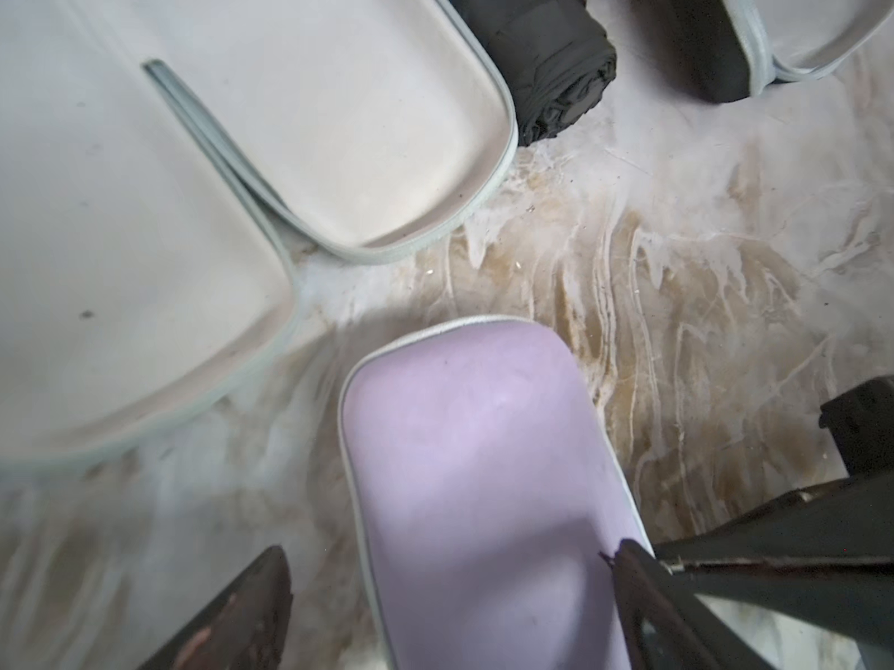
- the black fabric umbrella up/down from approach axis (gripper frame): 12.1 cm up
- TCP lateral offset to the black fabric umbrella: 3.5 cm to the right
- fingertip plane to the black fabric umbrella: 11.6 cm
